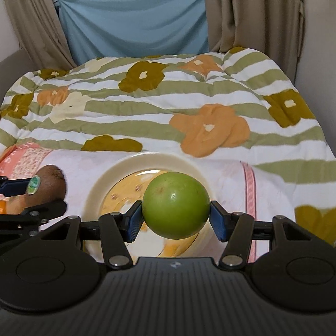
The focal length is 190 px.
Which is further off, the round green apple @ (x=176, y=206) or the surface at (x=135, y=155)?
The surface at (x=135, y=155).
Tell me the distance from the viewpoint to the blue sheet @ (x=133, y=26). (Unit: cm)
The blue sheet @ (x=133, y=26) sits about 112.8 cm away.
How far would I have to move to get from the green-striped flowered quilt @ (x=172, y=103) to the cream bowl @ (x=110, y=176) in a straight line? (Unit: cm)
They're about 51.9 cm apart.
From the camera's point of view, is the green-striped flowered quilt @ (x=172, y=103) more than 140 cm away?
No.
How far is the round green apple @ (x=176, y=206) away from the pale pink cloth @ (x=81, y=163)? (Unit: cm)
I'd say 32.4 cm.
